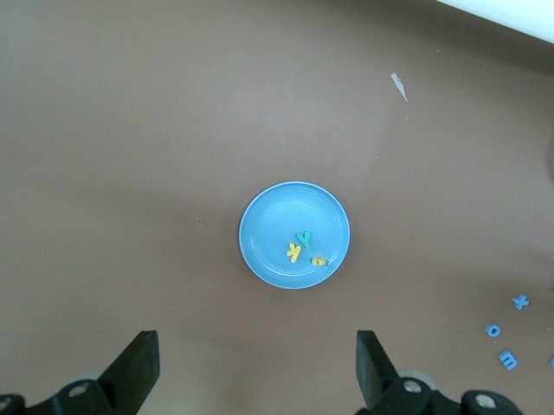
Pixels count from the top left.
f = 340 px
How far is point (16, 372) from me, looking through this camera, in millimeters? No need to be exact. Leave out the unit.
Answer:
646
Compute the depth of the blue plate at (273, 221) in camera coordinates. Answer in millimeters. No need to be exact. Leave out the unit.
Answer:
614
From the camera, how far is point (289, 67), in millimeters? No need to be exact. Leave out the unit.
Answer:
576
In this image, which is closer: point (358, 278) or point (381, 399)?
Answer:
point (381, 399)
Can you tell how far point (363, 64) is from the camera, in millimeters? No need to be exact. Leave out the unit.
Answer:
580
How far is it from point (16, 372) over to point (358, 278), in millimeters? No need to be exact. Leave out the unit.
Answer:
688
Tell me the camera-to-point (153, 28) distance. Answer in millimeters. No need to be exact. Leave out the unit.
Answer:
556
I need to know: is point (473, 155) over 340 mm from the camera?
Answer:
Yes
